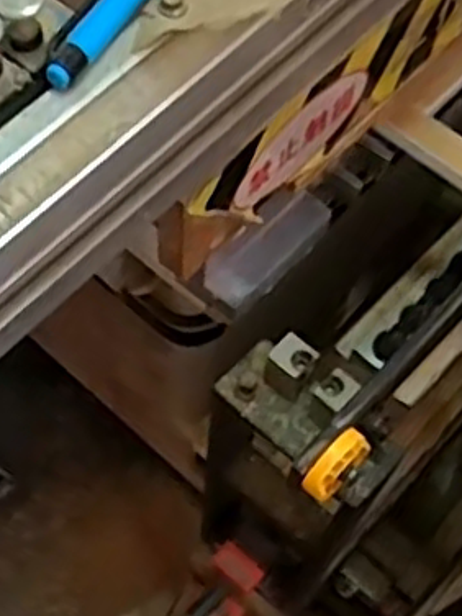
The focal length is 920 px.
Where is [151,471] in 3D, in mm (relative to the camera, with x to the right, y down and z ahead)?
(-139, 287, 1591)

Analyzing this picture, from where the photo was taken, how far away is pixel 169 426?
58.28 inches

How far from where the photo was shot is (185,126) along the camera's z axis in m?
0.382

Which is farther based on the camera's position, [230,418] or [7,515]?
[7,515]

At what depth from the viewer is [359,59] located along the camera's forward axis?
488 mm

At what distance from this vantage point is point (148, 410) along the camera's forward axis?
1.493 meters

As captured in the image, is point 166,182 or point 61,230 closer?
point 61,230

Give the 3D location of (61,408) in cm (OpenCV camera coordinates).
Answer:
(-30.5, 18.1, 162.4)

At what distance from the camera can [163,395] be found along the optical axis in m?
1.478

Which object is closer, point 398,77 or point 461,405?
point 398,77

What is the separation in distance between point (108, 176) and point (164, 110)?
0.033 meters

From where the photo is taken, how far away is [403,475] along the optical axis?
42.17 inches

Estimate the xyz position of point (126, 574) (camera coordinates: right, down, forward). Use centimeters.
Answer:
(-17.5, 45.2, 151.9)

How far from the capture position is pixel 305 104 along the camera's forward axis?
1.530ft

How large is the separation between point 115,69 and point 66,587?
132.3cm

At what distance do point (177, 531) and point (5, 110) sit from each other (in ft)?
4.217

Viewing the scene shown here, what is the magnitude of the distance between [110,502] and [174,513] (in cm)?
11.7

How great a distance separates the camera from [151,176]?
38.3 centimetres

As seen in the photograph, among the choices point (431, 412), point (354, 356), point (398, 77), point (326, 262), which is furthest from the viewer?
point (326, 262)

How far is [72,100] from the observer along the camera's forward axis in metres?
0.337

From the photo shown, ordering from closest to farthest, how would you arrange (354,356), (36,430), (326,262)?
(354,356) → (326,262) → (36,430)

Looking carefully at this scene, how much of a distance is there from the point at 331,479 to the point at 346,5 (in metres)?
0.264

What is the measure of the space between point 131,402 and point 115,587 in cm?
31.8
